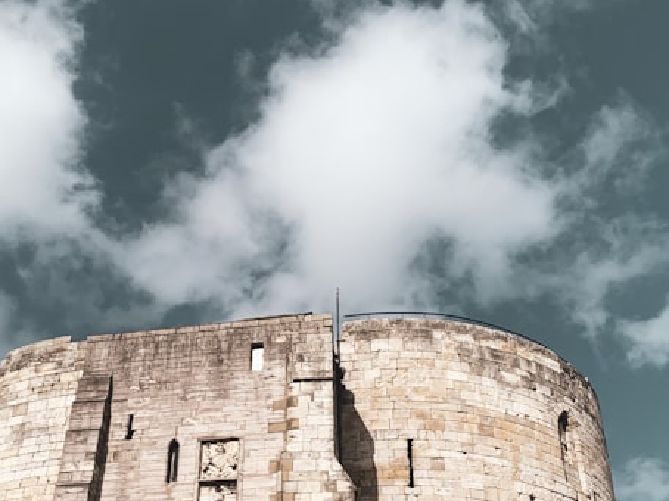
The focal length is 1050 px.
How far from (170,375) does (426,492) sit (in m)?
6.72

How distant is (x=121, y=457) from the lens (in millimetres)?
23724

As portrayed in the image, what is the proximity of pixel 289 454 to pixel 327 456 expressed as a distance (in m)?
0.88

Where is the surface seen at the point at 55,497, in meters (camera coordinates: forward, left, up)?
(22.94, 6.25, -5.56)

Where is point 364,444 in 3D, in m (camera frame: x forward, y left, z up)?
(24.71, -0.72, -4.66)

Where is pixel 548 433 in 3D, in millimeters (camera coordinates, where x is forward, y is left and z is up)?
(26204, -5367, -4654)

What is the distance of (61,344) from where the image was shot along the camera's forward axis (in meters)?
27.3

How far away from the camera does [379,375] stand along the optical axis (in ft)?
84.6

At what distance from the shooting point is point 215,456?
23370 mm

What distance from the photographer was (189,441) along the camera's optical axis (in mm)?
23653

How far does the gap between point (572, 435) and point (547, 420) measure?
984 millimetres

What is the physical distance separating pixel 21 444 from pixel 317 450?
8.09m

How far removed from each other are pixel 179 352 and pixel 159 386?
1.02 m

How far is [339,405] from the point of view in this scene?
2531 centimetres

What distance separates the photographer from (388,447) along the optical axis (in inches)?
967

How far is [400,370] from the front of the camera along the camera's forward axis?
25.8 metres

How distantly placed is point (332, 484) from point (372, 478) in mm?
2542

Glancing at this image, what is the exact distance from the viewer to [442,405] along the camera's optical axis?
82.8 ft
